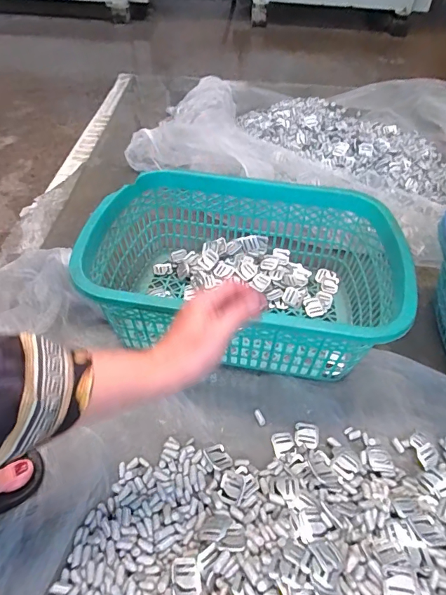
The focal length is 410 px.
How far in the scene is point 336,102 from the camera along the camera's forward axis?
141.5 cm

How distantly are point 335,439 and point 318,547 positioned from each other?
0.508ft

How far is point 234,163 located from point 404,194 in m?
0.386

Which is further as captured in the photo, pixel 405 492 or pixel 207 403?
pixel 207 403

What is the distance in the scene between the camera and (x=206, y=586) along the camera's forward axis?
40.3 cm

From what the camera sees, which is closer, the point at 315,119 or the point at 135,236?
the point at 135,236

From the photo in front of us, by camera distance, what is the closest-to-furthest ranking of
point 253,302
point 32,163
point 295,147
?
point 253,302 → point 295,147 → point 32,163

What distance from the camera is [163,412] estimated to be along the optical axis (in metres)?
0.558

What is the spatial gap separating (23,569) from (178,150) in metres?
0.824

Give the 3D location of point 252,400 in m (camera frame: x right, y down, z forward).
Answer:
(0.042, 0.148, 0.580)

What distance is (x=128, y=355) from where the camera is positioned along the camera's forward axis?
33.3cm

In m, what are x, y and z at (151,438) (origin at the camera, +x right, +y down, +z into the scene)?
(-0.094, 0.184, 0.533)

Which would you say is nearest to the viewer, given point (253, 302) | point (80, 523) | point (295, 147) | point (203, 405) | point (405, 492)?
point (253, 302)

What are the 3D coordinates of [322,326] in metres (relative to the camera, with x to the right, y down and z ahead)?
(0.114, 0.034, 0.469)

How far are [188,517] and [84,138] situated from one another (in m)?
1.044

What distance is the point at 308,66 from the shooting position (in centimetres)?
224.4

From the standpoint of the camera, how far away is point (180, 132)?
93.5cm

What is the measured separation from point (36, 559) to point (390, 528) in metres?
0.373

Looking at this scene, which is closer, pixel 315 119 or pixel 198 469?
pixel 198 469

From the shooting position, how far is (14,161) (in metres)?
1.335

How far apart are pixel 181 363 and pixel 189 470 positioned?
23.3 centimetres

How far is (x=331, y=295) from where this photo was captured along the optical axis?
0.730 meters

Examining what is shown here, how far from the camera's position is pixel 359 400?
59.5 centimetres
